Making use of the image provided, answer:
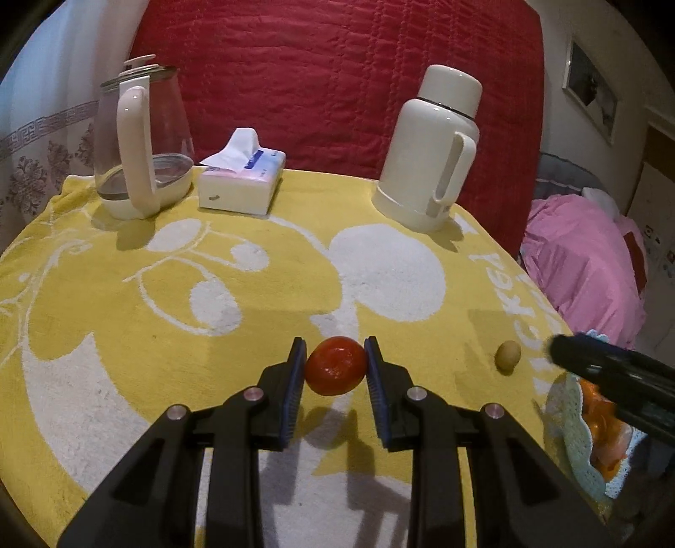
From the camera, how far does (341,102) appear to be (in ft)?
2.230

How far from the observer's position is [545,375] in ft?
0.636

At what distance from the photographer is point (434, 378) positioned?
0.180 metres

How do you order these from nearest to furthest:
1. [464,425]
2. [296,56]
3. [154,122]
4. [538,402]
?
[464,425] < [538,402] < [154,122] < [296,56]

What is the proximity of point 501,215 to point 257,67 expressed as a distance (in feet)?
3.588

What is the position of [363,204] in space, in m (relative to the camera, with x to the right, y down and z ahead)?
(0.043, -0.113, 0.381)

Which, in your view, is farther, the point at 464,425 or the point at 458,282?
the point at 458,282

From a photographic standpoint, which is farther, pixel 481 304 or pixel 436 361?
pixel 481 304

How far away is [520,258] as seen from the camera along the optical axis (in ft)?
3.589

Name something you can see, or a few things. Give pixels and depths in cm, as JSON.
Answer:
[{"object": "small red tomato", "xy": [336, 366], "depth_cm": 10.6}, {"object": "yellow towel", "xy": [127, 337], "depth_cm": 14.4}]

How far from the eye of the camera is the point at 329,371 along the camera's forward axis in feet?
0.349

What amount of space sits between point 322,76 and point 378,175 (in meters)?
0.385

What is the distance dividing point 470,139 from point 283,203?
10.11 inches

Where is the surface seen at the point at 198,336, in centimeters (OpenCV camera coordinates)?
(-9.8, 4.2, 16.6)

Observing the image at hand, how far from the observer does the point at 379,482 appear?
0.381 feet

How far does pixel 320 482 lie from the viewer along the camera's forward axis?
11.2cm

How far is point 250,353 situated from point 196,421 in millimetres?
103

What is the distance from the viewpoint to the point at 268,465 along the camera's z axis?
0.376 ft
